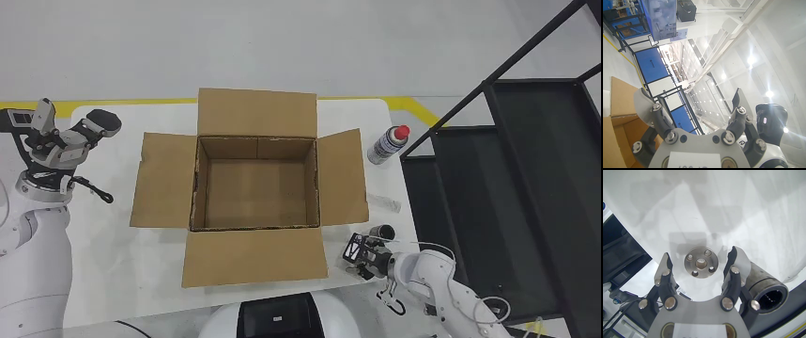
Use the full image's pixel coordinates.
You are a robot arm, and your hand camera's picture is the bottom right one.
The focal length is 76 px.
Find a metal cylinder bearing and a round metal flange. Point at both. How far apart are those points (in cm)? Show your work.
Metal cylinder bearing: at (767, 288), depth ~ 8.0 cm
Round metal flange: at (701, 262), depth ~ 12.1 cm
Difference across the image ~ 8.1 cm
Depth difference = 12.1 - 8.0 = 4.1 cm
Straight-line distance = sqrt(difference across the image**2 + depth difference**2) = sqrt(8.1**2 + 4.1**2) = 9.1 cm
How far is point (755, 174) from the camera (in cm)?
10.2
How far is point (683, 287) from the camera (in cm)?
16.6
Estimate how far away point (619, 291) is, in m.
0.427
